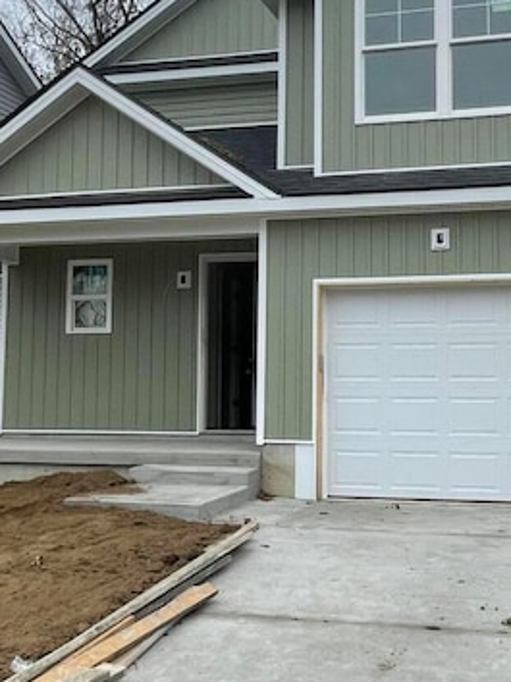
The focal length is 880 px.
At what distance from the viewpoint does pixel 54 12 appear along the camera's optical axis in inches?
911

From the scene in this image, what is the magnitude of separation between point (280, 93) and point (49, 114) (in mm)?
2548

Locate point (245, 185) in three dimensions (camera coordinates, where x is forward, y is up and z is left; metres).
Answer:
(8.91, 1.57, 0.08)

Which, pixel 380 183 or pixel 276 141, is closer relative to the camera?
pixel 380 183

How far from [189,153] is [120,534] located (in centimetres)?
418

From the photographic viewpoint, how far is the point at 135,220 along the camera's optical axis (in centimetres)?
941

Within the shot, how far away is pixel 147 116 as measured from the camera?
9.47 m

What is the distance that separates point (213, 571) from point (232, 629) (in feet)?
3.34

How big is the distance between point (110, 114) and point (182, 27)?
11.0 feet

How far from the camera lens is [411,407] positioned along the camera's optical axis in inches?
339

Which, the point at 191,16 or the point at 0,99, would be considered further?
the point at 0,99

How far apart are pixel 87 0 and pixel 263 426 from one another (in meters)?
17.3

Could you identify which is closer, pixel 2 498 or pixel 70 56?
pixel 2 498

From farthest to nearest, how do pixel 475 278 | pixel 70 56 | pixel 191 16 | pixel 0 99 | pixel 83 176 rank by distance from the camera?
pixel 70 56, pixel 0 99, pixel 191 16, pixel 83 176, pixel 475 278

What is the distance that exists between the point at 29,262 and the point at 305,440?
4.76 m

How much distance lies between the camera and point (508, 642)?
4.68 metres

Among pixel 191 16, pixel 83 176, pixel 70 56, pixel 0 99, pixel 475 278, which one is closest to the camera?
pixel 475 278

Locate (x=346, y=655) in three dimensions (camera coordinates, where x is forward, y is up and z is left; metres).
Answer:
(4.64, -1.65, -0.48)

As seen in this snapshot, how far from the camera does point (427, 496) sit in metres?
8.50

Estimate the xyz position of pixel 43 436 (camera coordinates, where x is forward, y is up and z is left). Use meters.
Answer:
(11.20, -1.16, 2.56)

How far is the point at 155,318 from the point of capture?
11.0 meters

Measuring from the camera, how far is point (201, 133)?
10.7 m

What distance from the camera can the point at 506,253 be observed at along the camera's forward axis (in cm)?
819
